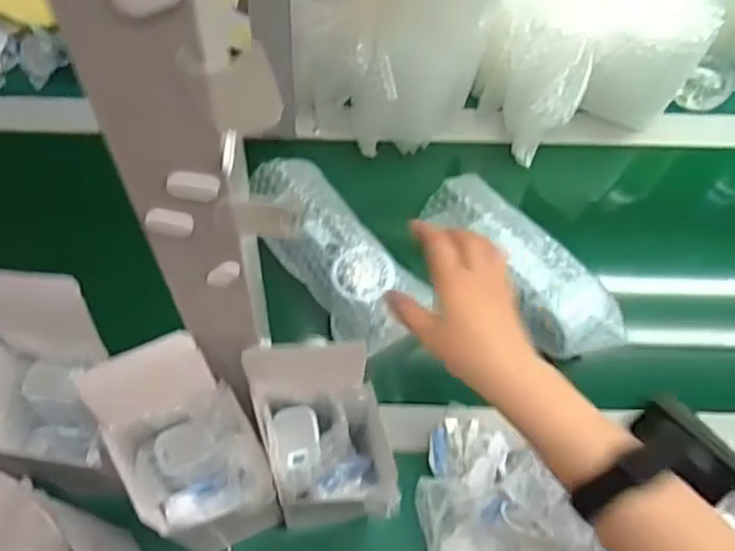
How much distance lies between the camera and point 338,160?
77.8 cm

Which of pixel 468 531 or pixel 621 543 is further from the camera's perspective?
pixel 468 531

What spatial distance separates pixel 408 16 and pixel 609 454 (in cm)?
43.3

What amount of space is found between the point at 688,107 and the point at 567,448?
557 millimetres

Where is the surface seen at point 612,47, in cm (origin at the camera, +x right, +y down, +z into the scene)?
(23.0, -21.4, 65.8)

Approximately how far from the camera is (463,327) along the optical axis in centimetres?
42.1

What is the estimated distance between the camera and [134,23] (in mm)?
164

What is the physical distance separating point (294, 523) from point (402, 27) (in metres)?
0.458

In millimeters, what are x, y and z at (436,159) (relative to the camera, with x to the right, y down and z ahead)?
(83, -143, 833)

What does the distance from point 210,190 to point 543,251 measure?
438 mm

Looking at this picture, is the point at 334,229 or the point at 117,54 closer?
the point at 117,54

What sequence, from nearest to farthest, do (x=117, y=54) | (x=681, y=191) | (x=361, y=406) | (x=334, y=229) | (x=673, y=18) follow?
1. (x=117, y=54)
2. (x=361, y=406)
3. (x=334, y=229)
4. (x=673, y=18)
5. (x=681, y=191)

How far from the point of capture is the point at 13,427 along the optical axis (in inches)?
15.78

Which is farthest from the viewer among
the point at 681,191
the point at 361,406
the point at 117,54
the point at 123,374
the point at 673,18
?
the point at 681,191

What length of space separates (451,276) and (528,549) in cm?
23.6

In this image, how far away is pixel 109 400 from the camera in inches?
14.05

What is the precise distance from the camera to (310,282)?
599mm

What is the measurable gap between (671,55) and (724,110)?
7.16 inches

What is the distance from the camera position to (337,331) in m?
0.586

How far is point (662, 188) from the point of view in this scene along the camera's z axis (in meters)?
0.936

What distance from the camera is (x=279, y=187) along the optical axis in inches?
23.90

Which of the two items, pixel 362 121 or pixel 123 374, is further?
pixel 362 121

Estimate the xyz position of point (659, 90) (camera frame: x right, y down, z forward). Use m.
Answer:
(0.289, -0.182, 0.692)
